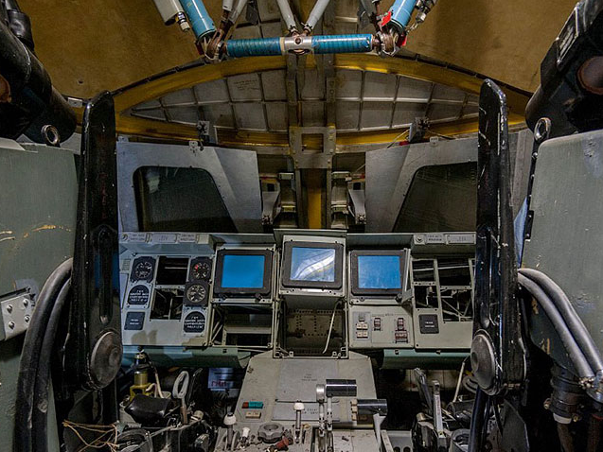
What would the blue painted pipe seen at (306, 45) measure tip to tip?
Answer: 0.62 metres
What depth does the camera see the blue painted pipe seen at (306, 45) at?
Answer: 1.78 metres
